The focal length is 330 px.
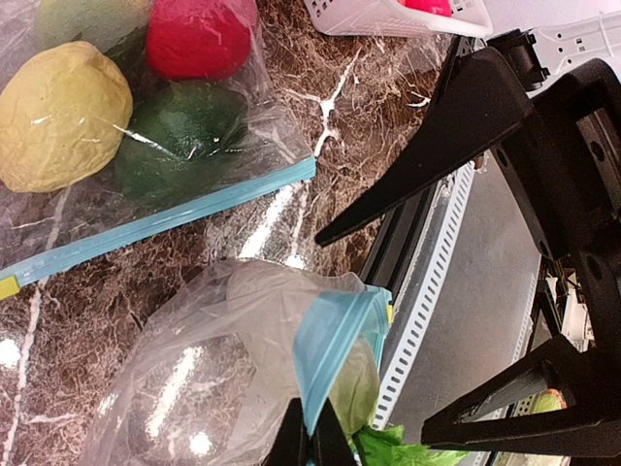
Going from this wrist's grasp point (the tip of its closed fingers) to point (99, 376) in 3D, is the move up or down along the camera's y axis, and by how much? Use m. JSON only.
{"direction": "down", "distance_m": 0.037}

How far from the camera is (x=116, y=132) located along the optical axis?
137 millimetres

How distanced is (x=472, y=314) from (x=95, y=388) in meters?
0.446

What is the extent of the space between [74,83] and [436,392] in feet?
1.488

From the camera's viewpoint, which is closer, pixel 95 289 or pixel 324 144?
pixel 95 289

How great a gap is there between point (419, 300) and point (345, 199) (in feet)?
0.481

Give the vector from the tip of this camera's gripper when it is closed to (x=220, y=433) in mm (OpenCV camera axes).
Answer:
(-64, 95, 122)

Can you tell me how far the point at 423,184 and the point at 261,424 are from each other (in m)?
0.224

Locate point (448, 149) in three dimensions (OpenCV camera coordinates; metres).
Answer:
(0.037, -0.021, 0.076)

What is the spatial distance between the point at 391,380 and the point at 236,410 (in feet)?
0.568

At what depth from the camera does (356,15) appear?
235mm

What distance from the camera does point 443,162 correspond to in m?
0.078

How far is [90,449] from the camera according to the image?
0.526 feet

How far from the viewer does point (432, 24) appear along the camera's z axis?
0.735 ft

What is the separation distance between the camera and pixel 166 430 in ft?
0.631

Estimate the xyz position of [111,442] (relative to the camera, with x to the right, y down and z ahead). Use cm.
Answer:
(-13.0, 14.1, 16.9)

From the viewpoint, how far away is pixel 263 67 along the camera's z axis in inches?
9.91

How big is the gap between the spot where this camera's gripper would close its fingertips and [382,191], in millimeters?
69

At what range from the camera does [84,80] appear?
114mm

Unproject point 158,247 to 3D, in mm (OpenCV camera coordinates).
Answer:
(-93, 8, 202)

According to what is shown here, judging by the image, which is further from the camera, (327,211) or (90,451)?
(327,211)

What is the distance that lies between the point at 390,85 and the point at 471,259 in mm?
253

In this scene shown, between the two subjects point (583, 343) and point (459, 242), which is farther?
point (583, 343)

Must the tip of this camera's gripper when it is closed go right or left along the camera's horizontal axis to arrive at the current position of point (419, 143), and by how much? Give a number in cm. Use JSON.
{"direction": "right", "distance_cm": 2.8}

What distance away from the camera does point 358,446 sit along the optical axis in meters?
0.115

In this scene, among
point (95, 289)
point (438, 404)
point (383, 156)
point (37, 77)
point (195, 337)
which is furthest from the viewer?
point (438, 404)

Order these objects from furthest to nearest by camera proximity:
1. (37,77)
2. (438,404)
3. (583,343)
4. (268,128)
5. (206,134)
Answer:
1. (583,343)
2. (438,404)
3. (268,128)
4. (206,134)
5. (37,77)
